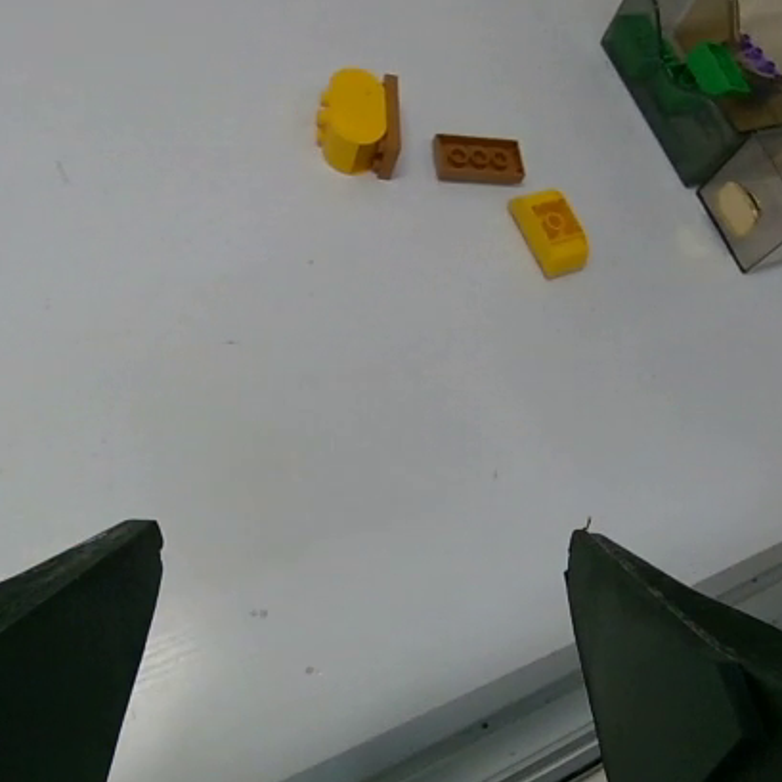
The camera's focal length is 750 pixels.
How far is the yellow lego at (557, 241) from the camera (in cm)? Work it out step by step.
Actual span ≈ 6.1 cm
Edge pixels: (531, 193), (573, 270)
Span in pixels = √((573 − 531)² + (270 − 193)²) = 88 px
Depth = focal length × actual span ÷ span in pixels = 750 × 6.1 ÷ 88 = 52.0 cm
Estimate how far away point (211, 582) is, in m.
0.40
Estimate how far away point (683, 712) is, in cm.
9.0
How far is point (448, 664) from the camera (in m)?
0.42
